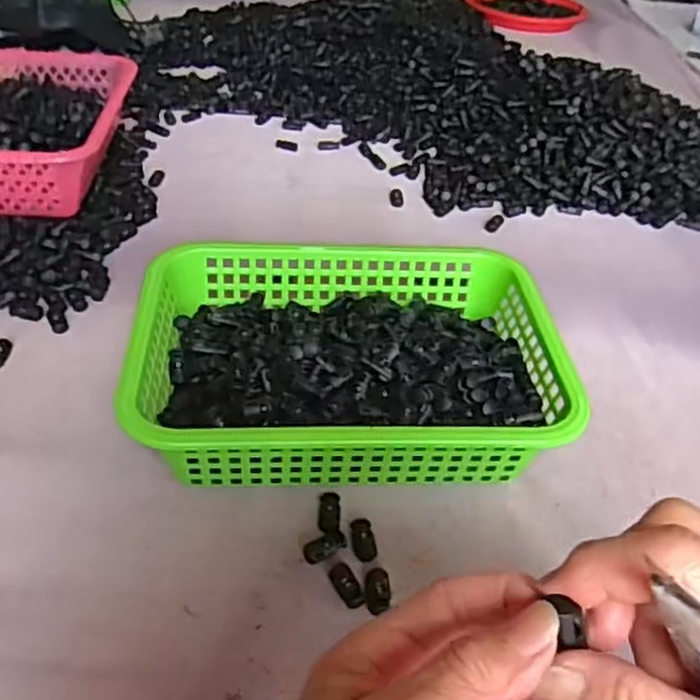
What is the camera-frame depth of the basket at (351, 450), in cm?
54.3
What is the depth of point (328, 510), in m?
0.480
